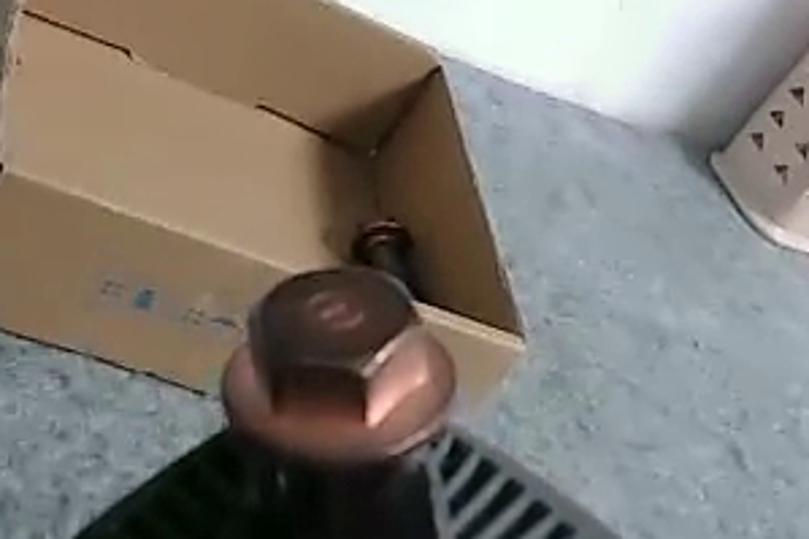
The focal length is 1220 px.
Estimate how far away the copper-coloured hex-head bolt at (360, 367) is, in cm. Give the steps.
True span ≈ 2.2 cm
Endpoints: (228, 367), (453, 367)
Span in pixels = 453 - 228 = 225 px
Distance = focal length * true span / span in pixels = 1220 * 2.2 / 225 = 11.9 cm
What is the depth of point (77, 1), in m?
0.415
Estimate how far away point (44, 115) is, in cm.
38.4
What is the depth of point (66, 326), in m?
0.310
